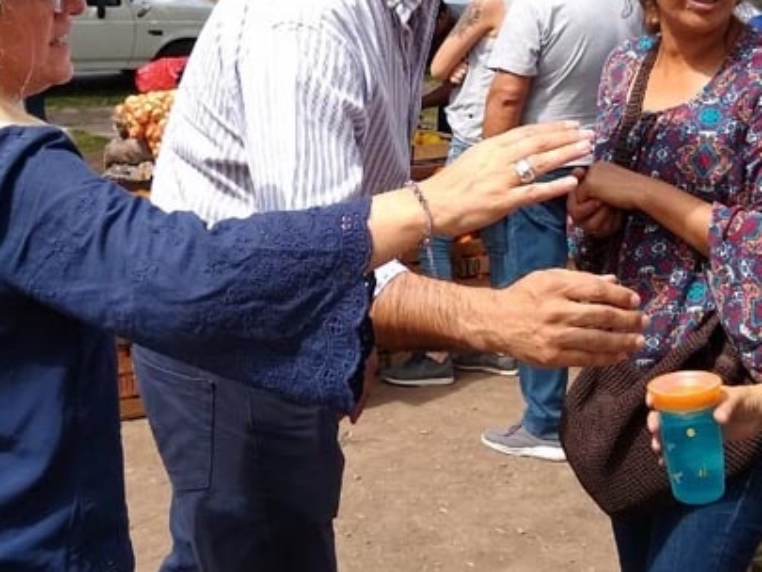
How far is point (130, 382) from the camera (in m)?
5.473
